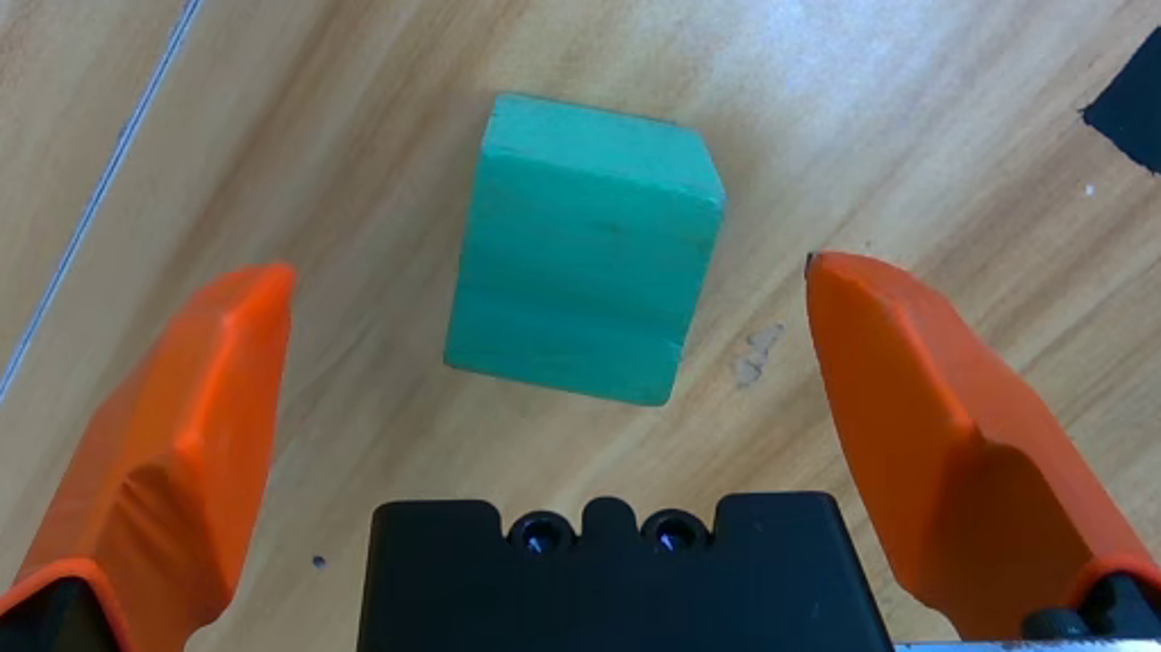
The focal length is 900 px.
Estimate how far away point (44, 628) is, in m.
0.076
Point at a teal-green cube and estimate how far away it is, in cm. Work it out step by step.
Position in the image: (594, 226)
Opposite edges: (468, 226), (706, 274)
Apparent span = √((706 − 468)² + (274 − 226)²) = 243 px
Physical span ≈ 4.0 cm
Depth = focal length × physical span ÷ apparent span = 900 × 4.0 ÷ 243 = 14.8 cm
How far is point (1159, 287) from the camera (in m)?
0.182
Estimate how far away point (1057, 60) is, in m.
0.167
